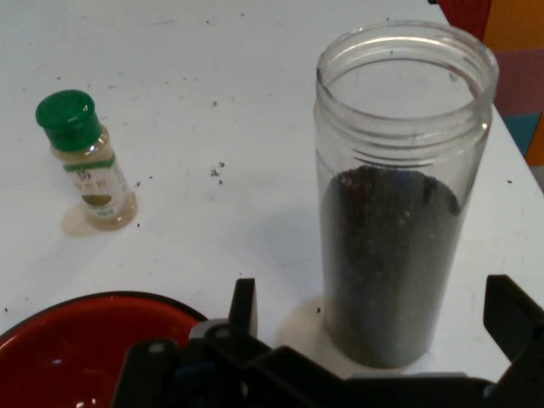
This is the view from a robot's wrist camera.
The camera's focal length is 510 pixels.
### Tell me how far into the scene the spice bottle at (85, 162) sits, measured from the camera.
0.337 m

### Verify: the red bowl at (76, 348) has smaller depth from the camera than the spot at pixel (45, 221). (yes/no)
yes

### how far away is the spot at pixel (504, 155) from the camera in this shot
0.394 m

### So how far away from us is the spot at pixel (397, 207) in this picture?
0.198 m

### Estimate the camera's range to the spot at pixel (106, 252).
0.372 m

